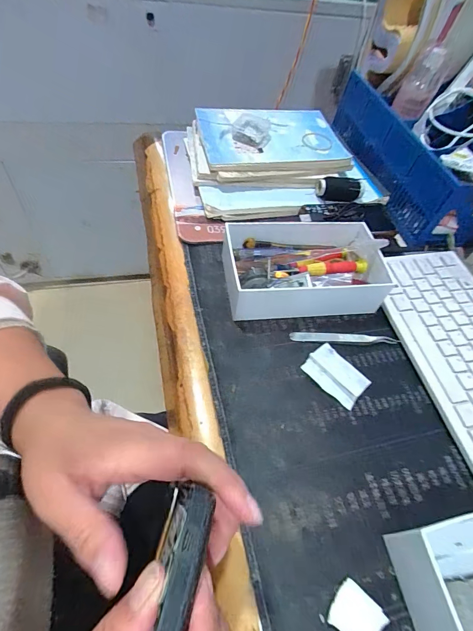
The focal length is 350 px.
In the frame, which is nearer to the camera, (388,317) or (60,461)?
(60,461)

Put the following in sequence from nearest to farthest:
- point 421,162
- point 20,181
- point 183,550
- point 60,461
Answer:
point 183,550, point 60,461, point 421,162, point 20,181

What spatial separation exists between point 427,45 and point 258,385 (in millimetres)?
493

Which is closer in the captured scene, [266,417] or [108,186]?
[266,417]

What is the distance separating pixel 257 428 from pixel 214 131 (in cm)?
40.9

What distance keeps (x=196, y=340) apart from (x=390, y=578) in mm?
250

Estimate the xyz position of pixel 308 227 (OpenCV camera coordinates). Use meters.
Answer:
(0.083, -0.102, 0.406)

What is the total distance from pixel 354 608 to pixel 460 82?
613 mm

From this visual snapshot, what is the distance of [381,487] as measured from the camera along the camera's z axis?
29.7cm

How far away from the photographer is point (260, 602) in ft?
0.801

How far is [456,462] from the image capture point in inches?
12.38

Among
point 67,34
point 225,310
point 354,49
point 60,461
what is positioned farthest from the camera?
point 354,49

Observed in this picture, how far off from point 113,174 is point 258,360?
84.2 cm

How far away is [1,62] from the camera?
74.4cm

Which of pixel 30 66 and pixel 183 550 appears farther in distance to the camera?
pixel 30 66

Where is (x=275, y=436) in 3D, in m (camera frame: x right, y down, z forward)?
(0.034, 0.106, 0.308)

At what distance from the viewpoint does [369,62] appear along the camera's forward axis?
52.8cm

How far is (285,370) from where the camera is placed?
0.348 meters

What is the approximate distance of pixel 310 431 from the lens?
0.316 m

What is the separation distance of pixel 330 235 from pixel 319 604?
0.347m

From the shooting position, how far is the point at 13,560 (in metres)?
0.208

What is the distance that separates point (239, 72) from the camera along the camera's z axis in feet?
2.811

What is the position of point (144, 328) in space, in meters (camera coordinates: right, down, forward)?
(-0.459, 0.067, 1.748)
